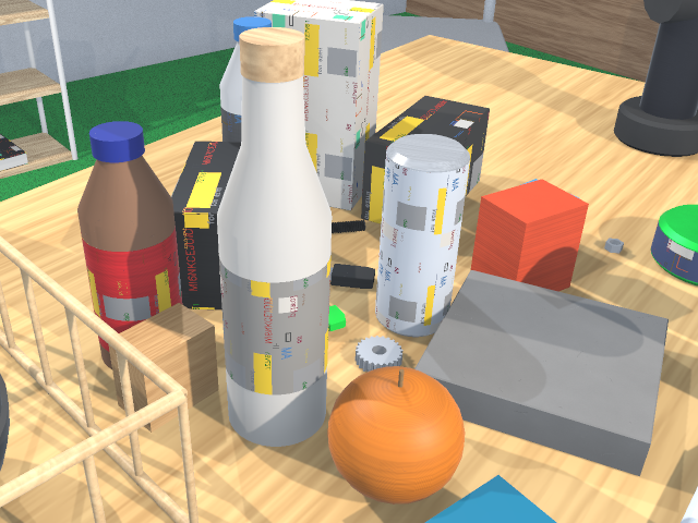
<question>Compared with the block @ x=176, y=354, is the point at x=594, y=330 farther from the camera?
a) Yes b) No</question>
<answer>a</answer>
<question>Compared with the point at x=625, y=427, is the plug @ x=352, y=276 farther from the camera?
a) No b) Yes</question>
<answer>b</answer>
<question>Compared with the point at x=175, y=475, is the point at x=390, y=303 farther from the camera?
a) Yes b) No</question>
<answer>a</answer>
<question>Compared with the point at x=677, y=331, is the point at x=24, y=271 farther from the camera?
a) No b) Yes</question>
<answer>a</answer>
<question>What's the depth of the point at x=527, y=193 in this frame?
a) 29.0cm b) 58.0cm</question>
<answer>b</answer>
